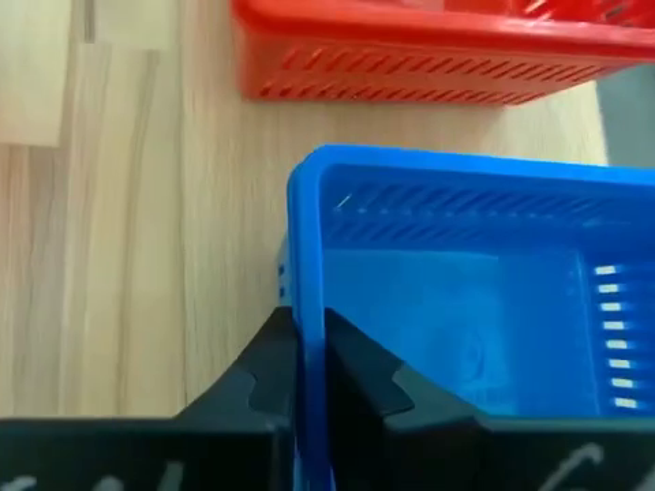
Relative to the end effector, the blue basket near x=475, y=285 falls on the right.
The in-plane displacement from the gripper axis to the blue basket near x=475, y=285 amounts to 3.2 in to the right and 1.1 in down.
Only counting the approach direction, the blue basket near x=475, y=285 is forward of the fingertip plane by 3.1 in.
